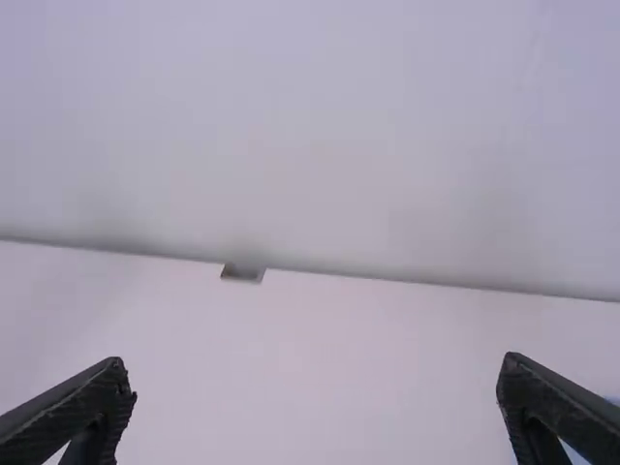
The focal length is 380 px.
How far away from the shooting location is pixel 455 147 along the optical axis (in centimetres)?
42.0

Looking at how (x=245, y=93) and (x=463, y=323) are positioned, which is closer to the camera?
(x=245, y=93)

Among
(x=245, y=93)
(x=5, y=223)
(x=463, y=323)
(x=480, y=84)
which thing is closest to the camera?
(x=480, y=84)

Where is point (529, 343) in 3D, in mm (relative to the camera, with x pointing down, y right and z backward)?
(130, 267, -461)

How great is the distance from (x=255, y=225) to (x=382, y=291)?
0.205 metres

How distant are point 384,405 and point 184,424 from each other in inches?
8.68

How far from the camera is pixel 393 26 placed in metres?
0.352

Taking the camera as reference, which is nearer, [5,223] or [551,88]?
[551,88]

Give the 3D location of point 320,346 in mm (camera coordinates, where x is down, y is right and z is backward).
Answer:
(137, 11, -475)

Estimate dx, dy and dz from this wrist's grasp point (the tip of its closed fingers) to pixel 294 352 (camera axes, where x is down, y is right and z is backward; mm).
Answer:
(108, -22, -377)

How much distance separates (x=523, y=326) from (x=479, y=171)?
20.9cm

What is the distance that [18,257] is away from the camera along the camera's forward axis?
62.4 centimetres

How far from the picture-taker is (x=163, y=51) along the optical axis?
408mm

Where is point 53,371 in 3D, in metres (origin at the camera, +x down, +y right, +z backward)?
(0.168, -0.321, -0.469)

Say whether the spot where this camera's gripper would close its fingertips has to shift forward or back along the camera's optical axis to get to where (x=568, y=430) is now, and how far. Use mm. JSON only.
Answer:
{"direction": "back", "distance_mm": 26}

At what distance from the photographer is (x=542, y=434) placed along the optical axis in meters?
0.081

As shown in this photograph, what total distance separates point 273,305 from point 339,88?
293 millimetres

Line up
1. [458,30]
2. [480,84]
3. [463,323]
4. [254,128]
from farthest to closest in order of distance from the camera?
[463,323] > [254,128] > [480,84] > [458,30]

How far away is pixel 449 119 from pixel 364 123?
89mm

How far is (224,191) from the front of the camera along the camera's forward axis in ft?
1.722

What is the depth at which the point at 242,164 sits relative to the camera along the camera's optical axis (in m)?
0.489

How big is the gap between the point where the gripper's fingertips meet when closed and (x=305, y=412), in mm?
359

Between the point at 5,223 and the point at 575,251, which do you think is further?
the point at 5,223

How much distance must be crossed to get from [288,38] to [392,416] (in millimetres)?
408

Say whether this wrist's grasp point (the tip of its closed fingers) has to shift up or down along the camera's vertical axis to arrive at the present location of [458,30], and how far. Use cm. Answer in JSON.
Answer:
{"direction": "up", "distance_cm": 22.4}

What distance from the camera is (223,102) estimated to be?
0.434 meters

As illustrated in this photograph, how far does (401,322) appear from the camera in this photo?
19.49 inches
